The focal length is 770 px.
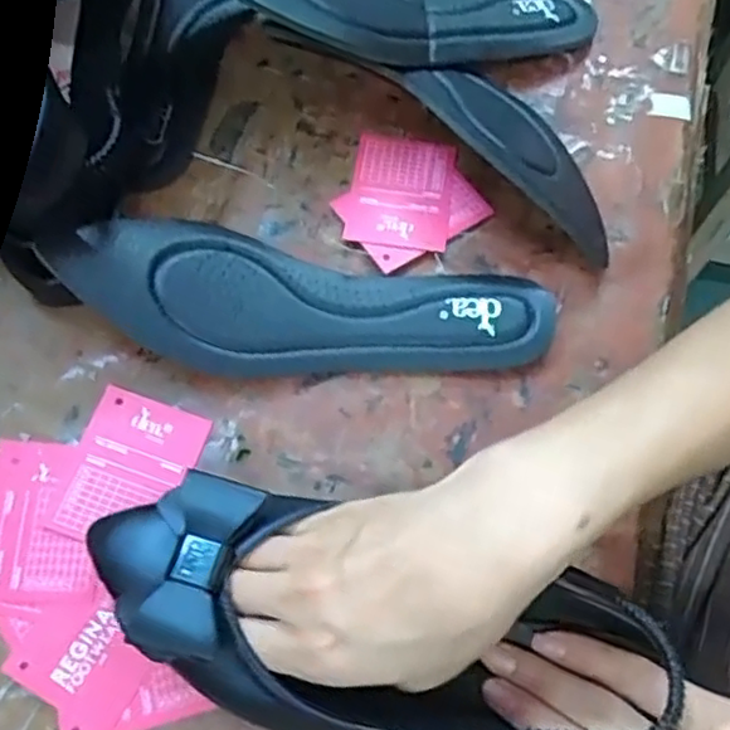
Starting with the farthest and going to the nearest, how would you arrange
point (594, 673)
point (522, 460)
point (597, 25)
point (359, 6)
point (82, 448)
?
1. point (597, 25)
2. point (359, 6)
3. point (82, 448)
4. point (594, 673)
5. point (522, 460)

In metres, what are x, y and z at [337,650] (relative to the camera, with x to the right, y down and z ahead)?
(-0.010, 0.106, 0.285)

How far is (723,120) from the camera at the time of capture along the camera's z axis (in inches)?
43.20

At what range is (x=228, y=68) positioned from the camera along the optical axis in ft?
1.530

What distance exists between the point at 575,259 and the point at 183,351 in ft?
0.691

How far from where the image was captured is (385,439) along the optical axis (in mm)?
380

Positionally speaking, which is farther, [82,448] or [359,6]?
[359,6]

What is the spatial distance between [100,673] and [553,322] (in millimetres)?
271

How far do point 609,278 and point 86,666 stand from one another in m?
0.317

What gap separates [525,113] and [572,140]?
0.031 metres

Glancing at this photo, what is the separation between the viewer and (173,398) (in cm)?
38.5

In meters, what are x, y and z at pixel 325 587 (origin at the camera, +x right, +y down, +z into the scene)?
(-0.015, 0.084, 0.291)

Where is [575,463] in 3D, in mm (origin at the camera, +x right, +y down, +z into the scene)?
(74, 35, 270)

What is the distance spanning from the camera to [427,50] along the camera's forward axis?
430mm

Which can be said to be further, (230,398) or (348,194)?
(348,194)

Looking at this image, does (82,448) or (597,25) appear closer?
(82,448)

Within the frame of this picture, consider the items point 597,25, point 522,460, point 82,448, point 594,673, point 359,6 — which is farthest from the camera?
point 597,25

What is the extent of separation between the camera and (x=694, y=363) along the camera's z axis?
0.283m

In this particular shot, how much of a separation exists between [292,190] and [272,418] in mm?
135

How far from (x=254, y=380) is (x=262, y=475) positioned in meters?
0.048

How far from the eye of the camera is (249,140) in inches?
17.64

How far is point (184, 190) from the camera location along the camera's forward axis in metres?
0.435

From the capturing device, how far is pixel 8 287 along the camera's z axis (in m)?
0.406
